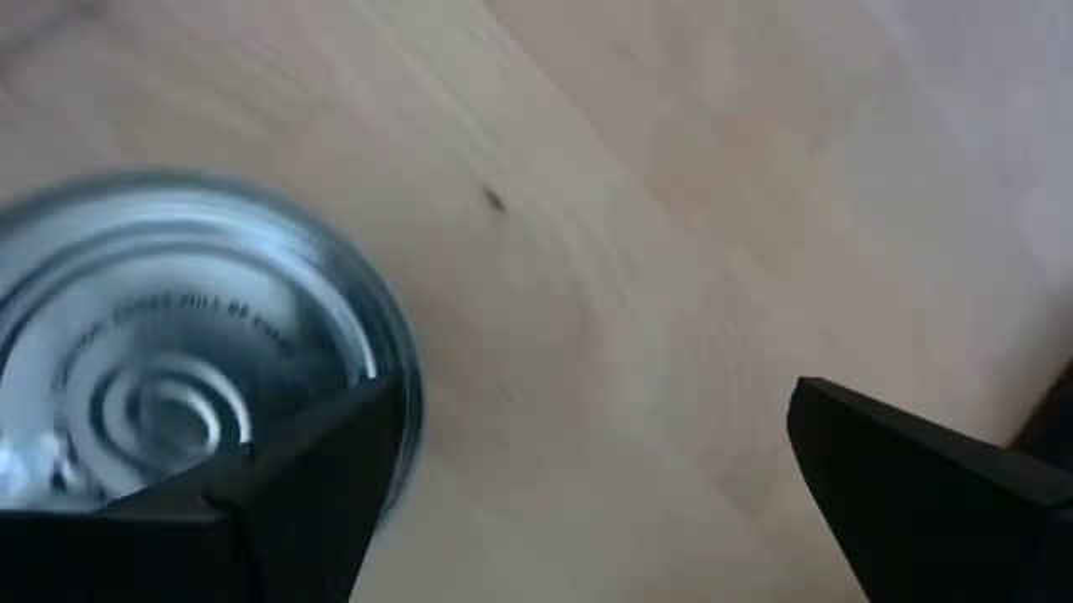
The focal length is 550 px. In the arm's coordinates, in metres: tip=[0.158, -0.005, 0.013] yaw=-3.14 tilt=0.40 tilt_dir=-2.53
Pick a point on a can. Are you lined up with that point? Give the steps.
Can: at (198, 312)
Where the gripper would land: (549, 369)
Offset right in the picture ≈ -0.074 m
Offset up in the picture ≈ 0.017 m
Picture right, in the arm's axes = (cos(yaw), sin(yaw)) = (cos(-3.14), sin(-3.14)) = (-1.000, -0.002)
Picture up, in the arm's axes = (-sin(yaw), cos(yaw)) = (0.002, -1.000)
Move = offset right · picture right + offset up · picture up = -0.074 · (-1.000, -0.002) + 0.017 · (0.002, -1.000) = (0.074, -0.017) m
Goal = tip + move = (0.158, -0.005) + (0.074, -0.017) = (0.232, -0.022) m
Distance to move = √(0.074² + (-0.017)²) = 0.076 m
Lined up (within 0.02 m)? 0.076 ≥ 0.02, so no
